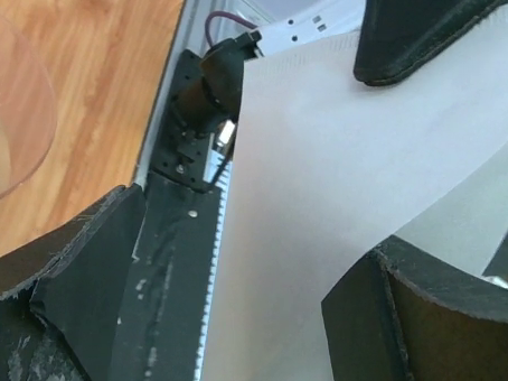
[INFO] lateral gap to the paper at [354, 160]: 3.5 centimeters to the right
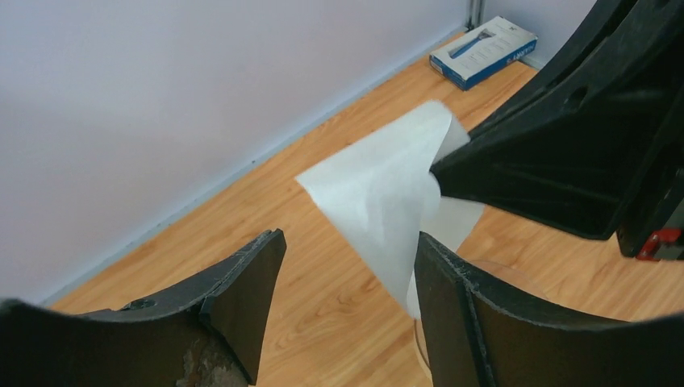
[INFO] lateral gap to the paper at [371, 185]: 1.2 centimeters to the right
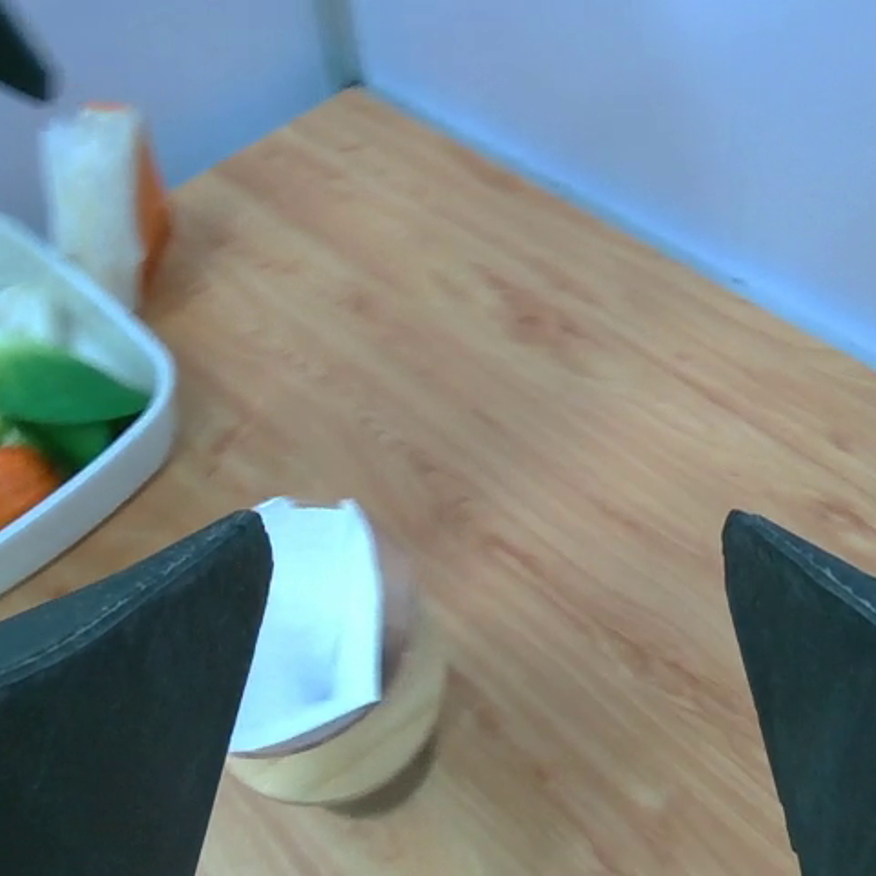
[INFO] lateral gap to the paper at [314, 676]: 7.0 centimeters to the left
